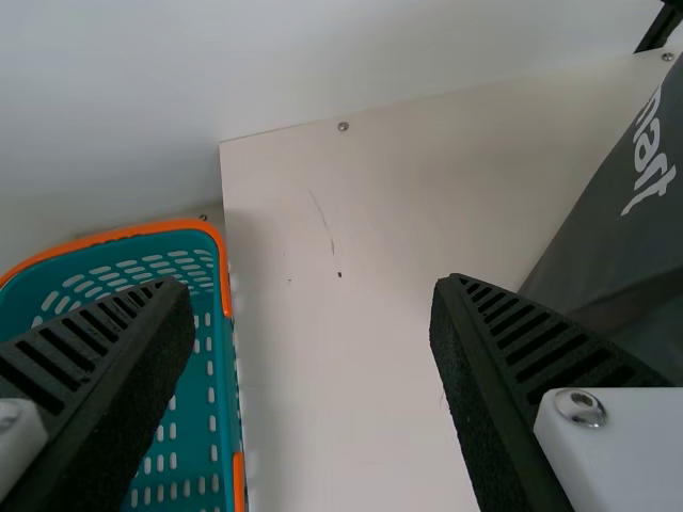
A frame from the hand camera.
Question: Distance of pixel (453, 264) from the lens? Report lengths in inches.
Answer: Approximately 18.6 in.

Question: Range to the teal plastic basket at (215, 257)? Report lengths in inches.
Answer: Approximately 17.6 in.

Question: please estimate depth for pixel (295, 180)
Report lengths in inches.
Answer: Approximately 21.3 in.

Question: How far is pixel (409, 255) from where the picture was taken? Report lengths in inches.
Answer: Approximately 19.0 in.

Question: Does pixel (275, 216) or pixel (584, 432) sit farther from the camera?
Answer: Pixel (275, 216).

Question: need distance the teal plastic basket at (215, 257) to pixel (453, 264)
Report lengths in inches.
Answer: Approximately 10.4 in.

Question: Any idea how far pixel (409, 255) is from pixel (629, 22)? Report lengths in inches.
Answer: Approximately 15.6 in.

